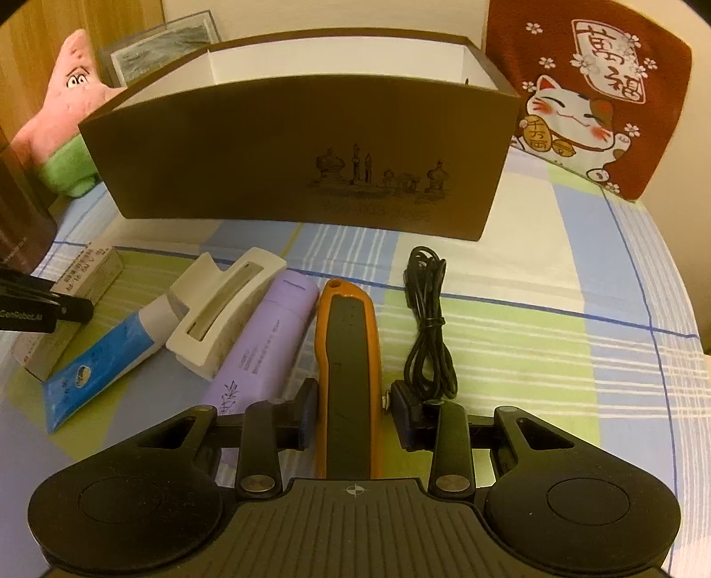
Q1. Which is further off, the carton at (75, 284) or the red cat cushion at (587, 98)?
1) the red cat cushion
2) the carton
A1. 1

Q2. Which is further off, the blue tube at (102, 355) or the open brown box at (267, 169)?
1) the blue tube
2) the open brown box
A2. 2

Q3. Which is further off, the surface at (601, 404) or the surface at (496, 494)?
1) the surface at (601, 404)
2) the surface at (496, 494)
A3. 1

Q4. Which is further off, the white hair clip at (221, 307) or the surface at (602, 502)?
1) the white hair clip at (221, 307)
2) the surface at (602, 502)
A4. 1

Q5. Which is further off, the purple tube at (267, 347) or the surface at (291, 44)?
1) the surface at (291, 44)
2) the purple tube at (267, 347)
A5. 1

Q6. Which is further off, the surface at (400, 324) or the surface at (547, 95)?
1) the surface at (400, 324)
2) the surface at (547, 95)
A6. 2

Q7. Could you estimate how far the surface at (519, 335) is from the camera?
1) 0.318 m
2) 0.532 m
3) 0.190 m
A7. 3

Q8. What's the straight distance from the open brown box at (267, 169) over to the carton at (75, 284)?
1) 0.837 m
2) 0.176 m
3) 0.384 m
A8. 2

